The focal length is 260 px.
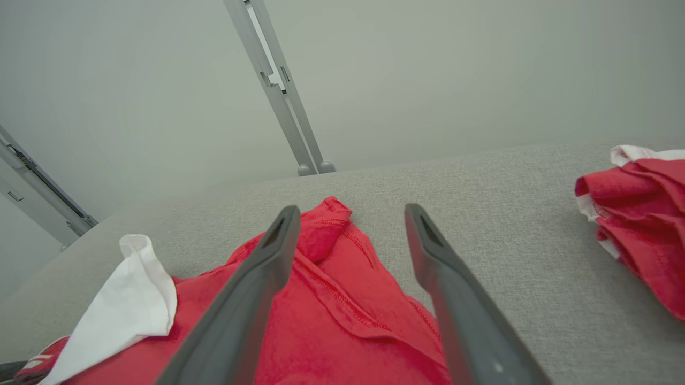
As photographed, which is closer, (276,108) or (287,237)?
(287,237)

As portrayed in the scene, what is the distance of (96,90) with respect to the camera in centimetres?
74.4

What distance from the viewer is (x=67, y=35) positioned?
65.9 centimetres

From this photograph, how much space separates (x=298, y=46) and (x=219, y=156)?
1.378 ft

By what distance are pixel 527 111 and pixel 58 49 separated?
4.005 feet

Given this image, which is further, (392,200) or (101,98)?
(101,98)

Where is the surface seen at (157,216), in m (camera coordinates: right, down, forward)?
(-0.344, 0.049, 0.487)

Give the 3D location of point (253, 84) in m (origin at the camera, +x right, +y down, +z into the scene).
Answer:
(-0.222, -0.267, 0.664)

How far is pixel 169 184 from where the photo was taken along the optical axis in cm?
91.7

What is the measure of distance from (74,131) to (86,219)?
47.4cm

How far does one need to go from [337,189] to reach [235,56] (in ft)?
1.560

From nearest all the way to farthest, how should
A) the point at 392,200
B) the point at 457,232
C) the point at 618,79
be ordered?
the point at 457,232, the point at 392,200, the point at 618,79

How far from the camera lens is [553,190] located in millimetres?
263

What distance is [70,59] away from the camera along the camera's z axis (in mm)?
699

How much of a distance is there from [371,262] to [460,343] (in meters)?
0.185

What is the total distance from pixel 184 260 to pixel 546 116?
73.4 centimetres

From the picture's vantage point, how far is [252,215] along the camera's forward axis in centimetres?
38.3

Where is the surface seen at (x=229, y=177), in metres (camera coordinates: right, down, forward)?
(-0.363, -0.041, 0.857)

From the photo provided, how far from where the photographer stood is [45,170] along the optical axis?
97.9 centimetres

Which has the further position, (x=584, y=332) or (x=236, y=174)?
(x=236, y=174)

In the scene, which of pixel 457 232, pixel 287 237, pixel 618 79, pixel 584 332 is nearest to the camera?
pixel 287 237

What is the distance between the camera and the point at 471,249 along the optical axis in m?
0.231

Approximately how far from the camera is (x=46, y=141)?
2.922 feet
